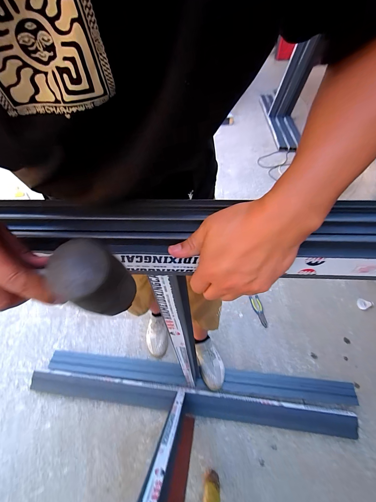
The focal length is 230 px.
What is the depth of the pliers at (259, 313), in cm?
125.9
